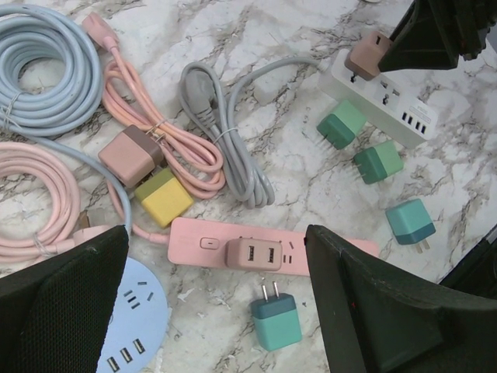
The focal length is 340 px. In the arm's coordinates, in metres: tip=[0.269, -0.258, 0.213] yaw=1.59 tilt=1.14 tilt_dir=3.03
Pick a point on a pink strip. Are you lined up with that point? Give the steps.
Pink strip: at (192, 252)
Where the gripper would land if it went straight down: (172, 254)
Offset right in the image ≈ 0.017 m
Offset up in the image ≈ 0.003 m
Image right, in the arm's axes = (cos(yaw), sin(yaw)) = (cos(1.59), sin(1.59)) = (-0.019, 1.000)
Image up, in the arm's axes = (-sin(yaw), cos(yaw)) = (-1.000, -0.019)
Move = offset right · image right + offset up · image up = 0.017 · (-0.019, 1.000) + 0.003 · (-1.000, -0.019) = (-0.003, 0.017) m
Target = tip + move = (0.269, -0.258) + (-0.003, 0.017) = (0.266, -0.241) m
Length of the move = √((-0.003)² + 0.017²) = 0.017 m
Lined up (within 0.02 m)? 0.017 < 0.02, so yes
